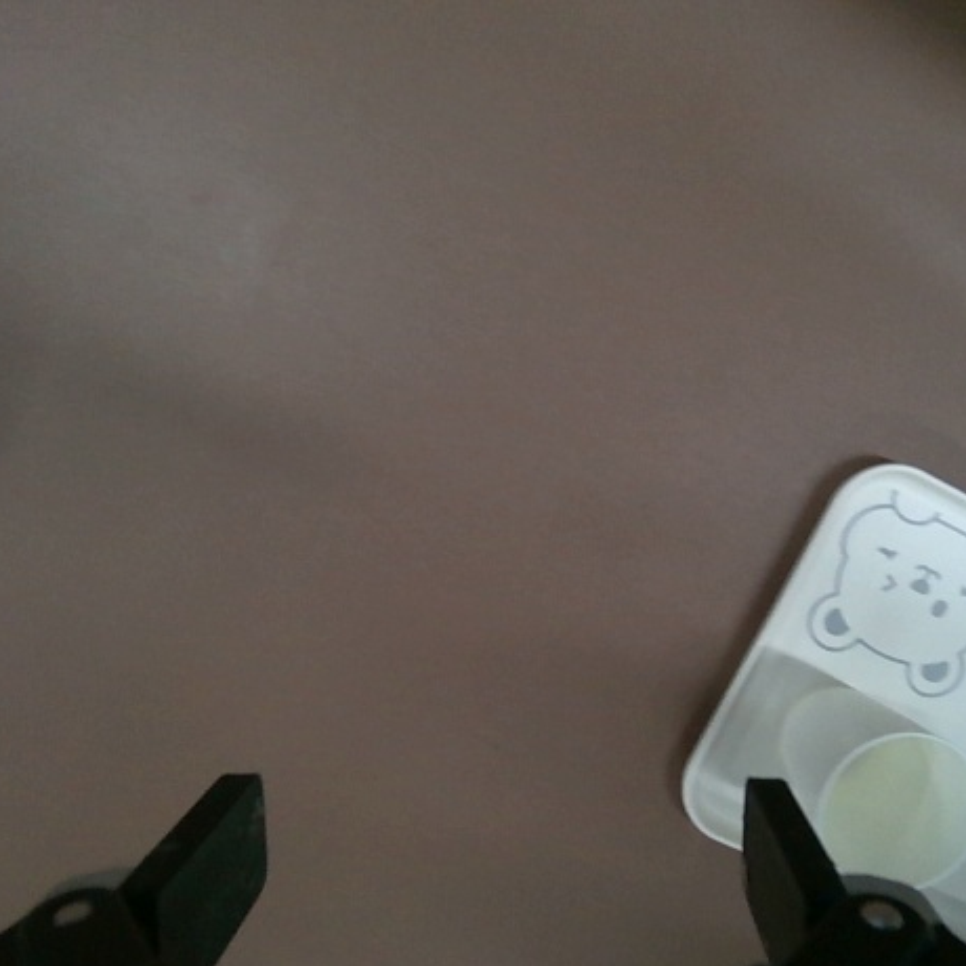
how far left right up down to get on the cup @ column 906, row 830
[1] left by 173 mm and down by 104 mm [2] left by 173 mm and up by 104 mm [3] right by 173 mm and up by 104 mm [4] right by 173 mm and down by 104 mm
[4]
Is the cup @ column 906, row 830 beyond where the jaws end up after a 300 mm advance along their pointing direction?
[1] No [2] Yes
[1]
